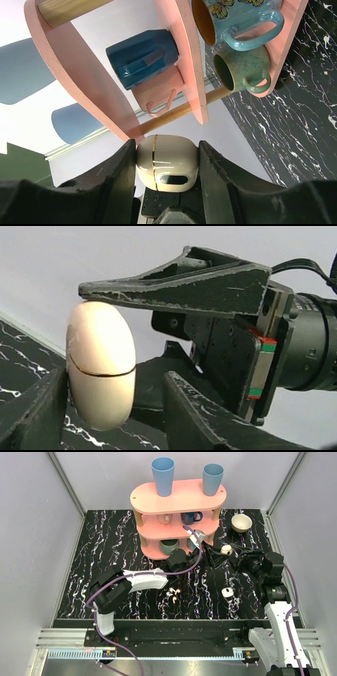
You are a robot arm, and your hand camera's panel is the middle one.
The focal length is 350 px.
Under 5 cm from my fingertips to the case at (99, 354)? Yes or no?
yes

